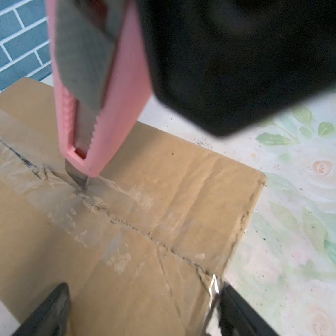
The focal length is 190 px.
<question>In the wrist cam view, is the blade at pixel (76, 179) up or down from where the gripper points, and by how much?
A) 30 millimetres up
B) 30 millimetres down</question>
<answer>A</answer>
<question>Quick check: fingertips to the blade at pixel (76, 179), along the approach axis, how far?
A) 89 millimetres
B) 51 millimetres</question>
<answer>B</answer>
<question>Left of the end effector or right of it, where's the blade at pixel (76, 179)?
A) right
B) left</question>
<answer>B</answer>
